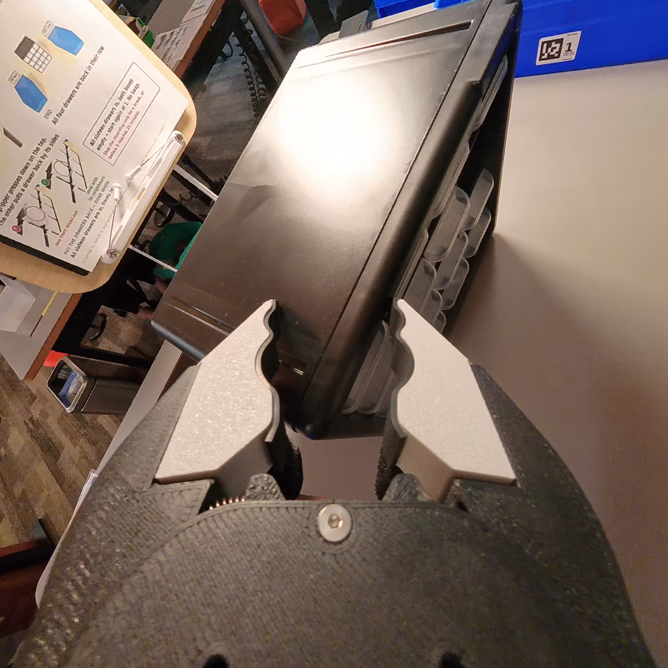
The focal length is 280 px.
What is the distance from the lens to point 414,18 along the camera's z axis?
17.8 cm

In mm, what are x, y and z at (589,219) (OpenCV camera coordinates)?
(269, -120, 295)

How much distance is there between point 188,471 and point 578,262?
37.7 cm

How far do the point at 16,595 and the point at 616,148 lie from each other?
2.925m

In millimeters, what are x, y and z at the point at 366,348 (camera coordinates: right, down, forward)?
(16, 7, 136)

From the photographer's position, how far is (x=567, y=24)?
312 mm

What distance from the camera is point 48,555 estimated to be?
1.755 metres

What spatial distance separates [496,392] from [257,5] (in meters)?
0.759

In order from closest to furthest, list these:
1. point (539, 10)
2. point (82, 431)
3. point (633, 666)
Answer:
point (633, 666), point (539, 10), point (82, 431)

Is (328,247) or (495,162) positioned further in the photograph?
(495,162)

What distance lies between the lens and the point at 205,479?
6.1 centimetres

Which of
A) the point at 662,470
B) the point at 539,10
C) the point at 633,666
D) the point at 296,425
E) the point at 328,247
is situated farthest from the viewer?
the point at 539,10

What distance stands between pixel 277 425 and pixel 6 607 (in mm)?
2720

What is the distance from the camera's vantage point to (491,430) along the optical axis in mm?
71

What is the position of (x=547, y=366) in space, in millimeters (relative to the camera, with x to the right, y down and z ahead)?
(208, 32, 273)

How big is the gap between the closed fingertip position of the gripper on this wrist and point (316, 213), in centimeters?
5.6

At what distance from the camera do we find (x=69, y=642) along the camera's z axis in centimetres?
4.0

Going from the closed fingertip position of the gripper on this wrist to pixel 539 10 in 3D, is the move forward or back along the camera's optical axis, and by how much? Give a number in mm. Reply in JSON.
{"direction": "forward", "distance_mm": 160}

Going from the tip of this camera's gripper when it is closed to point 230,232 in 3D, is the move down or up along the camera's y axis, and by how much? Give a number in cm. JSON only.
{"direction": "up", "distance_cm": 5.3}

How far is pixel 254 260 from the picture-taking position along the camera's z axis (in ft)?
0.566

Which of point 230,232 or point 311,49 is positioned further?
point 311,49

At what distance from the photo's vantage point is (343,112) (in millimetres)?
180

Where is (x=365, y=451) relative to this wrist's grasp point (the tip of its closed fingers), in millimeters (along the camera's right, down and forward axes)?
(36, 150, 168)

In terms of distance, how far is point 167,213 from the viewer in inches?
96.49

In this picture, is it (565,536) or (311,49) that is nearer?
(565,536)

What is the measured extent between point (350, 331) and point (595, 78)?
479 mm

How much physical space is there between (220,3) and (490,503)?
2.184m
